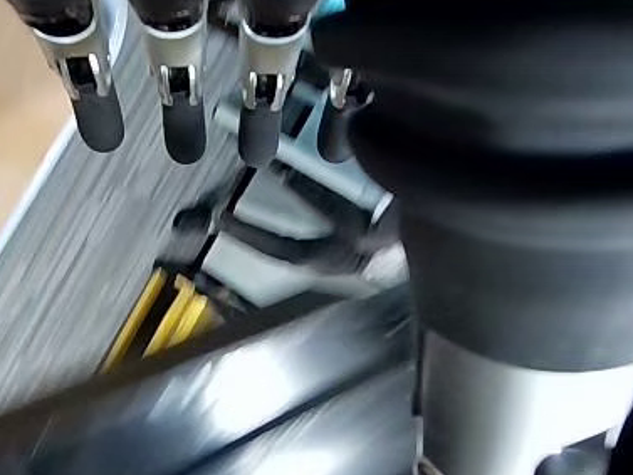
Between the spot at pixel (83,108) and the spot at pixel (578,277), which is nearer the lens?
the spot at pixel (578,277)
the depth at the spot at pixel (492,349)? I need it in cm.
8 centimeters
Give the depth of the spot at pixel (381,37) relative to the camera. I need it in cm.
7 centimeters
If I drew a straight line from the spot at pixel (492,349) to the spot at pixel (381,37), how long would it be? I need it in cm.
5 centimeters
How far away does the spot at pixel (519,190) sit from the point where this was shot? I need it in cm.
7 centimeters
